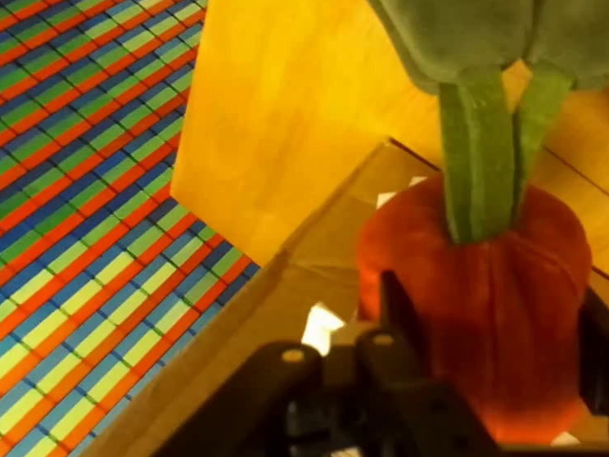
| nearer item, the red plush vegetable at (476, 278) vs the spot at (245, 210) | The red plush vegetable at (476, 278) |
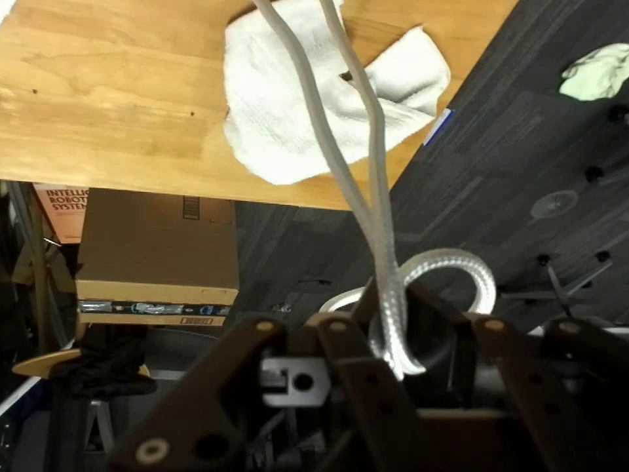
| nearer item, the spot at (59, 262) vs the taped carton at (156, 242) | The taped carton at (156, 242) |
